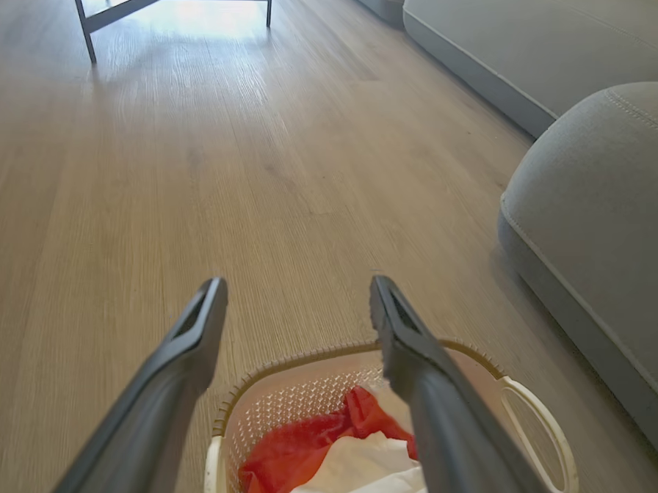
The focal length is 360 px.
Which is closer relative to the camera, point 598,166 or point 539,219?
point 598,166

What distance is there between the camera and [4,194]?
631mm

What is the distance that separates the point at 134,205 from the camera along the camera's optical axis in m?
0.662

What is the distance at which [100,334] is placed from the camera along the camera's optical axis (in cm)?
49.0

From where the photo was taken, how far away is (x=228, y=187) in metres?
0.735

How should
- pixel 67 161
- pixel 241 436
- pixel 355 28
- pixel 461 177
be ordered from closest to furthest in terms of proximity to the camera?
pixel 241 436 < pixel 67 161 < pixel 461 177 < pixel 355 28

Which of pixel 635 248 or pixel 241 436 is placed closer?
pixel 241 436

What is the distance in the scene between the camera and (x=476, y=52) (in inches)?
44.23

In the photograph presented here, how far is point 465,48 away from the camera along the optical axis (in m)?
1.164

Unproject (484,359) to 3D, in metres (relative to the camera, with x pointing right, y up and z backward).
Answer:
(0.159, -0.117, -0.377)

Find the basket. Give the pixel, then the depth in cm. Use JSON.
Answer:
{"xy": [255, 407], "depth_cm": 35.4}

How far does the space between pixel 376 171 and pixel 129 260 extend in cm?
55.4

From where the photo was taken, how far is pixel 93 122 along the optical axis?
81.4 centimetres

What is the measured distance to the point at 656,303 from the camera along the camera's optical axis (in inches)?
16.59

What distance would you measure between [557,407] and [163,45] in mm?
1402

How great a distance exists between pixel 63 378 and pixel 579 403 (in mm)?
720

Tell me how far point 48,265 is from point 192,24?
1148mm

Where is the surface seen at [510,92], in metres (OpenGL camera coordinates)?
(0.524, 0.446, -1.048)
